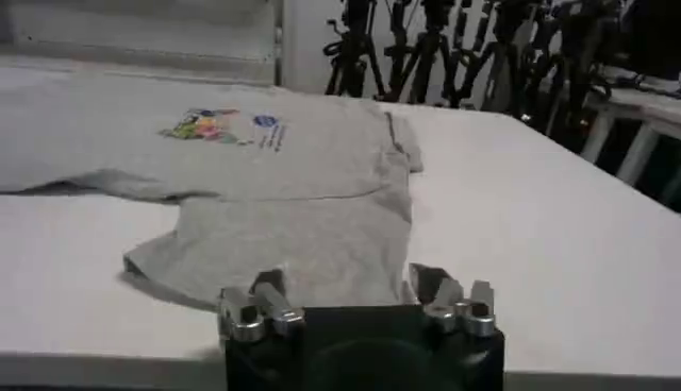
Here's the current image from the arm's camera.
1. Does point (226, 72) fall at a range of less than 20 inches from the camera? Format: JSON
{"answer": false}
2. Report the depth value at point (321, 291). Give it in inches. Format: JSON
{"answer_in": 9}
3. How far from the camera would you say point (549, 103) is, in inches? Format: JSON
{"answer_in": 51}
